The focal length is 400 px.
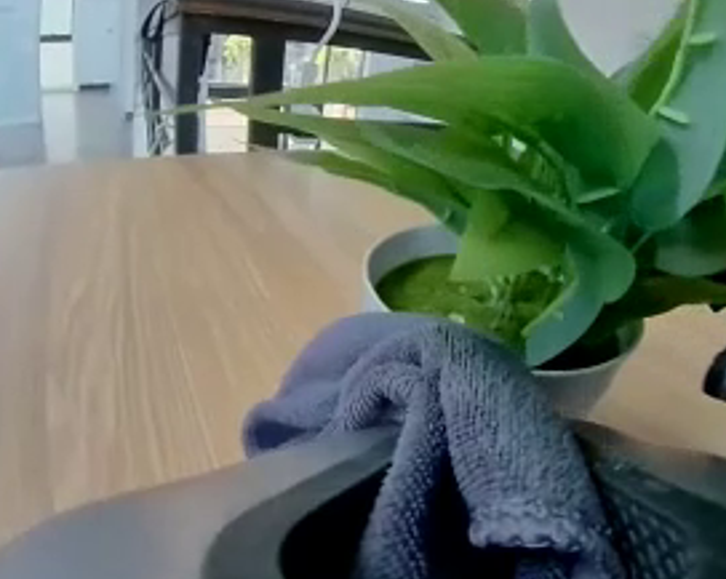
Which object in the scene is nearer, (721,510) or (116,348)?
(721,510)

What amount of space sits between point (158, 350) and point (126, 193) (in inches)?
12.15

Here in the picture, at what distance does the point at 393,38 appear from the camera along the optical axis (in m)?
0.77

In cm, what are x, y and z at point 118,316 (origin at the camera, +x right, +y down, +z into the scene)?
(-16.7, 2.1, 27.3)

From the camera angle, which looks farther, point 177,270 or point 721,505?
point 177,270

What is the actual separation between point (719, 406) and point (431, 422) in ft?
0.84

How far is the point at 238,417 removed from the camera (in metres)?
0.21

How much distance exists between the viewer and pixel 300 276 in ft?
1.11

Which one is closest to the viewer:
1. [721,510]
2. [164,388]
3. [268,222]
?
[721,510]

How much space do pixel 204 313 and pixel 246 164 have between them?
393 mm

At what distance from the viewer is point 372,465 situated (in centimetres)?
8.2

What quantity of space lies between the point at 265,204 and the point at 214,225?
78 mm

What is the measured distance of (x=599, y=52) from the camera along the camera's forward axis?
4382 millimetres

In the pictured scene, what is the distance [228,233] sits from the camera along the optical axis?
395 millimetres

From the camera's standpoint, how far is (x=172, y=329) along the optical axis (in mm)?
268

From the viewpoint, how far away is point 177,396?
221 millimetres

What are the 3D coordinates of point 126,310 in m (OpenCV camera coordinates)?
(-0.165, 0.018, 0.280)

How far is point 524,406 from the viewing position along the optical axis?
82mm

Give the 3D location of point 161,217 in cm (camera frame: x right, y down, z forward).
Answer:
(-21.2, -6.9, 41.6)

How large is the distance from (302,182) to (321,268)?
24.1 centimetres

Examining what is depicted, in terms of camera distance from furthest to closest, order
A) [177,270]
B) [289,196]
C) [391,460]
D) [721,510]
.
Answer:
[289,196], [177,270], [391,460], [721,510]

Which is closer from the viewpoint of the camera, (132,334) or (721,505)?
(721,505)
